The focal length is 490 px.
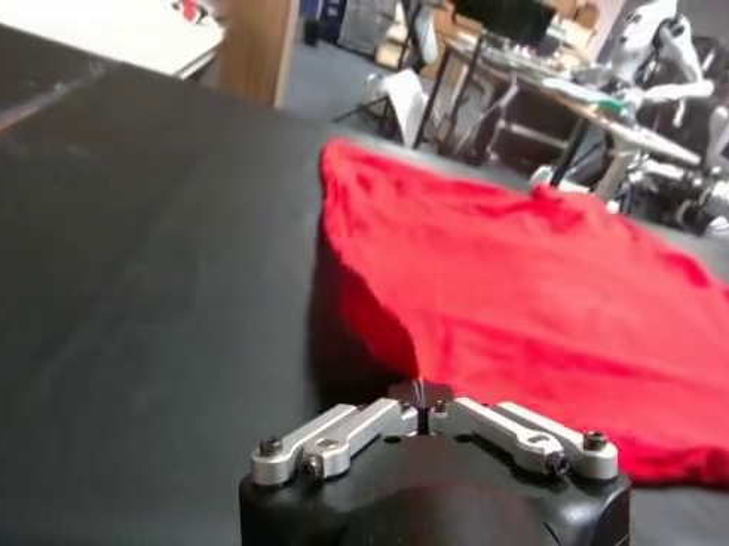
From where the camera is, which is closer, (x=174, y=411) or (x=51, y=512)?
(x=51, y=512)

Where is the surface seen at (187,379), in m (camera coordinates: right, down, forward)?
(-0.088, 0.053, 0.250)

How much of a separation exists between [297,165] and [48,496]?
38.3 cm

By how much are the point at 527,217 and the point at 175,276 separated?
40.3 centimetres

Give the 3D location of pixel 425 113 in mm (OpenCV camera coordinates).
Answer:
(425, -1101, 3346)

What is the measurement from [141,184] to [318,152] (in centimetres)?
22.0

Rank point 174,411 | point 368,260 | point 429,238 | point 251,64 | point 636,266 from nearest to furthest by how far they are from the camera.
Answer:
1. point 174,411
2. point 368,260
3. point 429,238
4. point 636,266
5. point 251,64

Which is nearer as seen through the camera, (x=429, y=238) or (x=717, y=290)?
(x=429, y=238)

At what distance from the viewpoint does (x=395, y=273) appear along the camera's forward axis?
0.372 meters

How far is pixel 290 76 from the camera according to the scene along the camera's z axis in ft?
13.687

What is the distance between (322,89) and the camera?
413.4 cm

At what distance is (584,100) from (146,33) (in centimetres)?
161.3

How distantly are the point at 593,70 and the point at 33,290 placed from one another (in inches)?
135.82

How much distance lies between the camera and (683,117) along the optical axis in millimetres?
2979

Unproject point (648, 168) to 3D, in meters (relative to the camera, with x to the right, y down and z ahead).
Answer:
(1.263, -0.466, 2.075)

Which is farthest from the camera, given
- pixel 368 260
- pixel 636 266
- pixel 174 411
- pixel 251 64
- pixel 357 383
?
pixel 251 64

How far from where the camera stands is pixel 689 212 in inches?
79.32

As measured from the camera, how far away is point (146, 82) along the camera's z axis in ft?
1.894

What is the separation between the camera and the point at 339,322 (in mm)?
322

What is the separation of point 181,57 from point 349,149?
15.77 inches

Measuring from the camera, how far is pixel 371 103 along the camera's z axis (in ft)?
12.060

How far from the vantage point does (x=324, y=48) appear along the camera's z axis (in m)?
5.730

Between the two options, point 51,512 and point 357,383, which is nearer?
point 51,512
